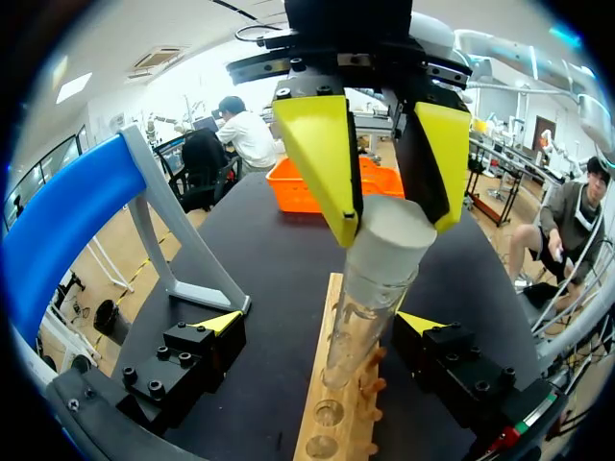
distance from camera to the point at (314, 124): 7 cm
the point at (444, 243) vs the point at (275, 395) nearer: the point at (275, 395)
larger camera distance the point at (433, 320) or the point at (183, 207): the point at (183, 207)
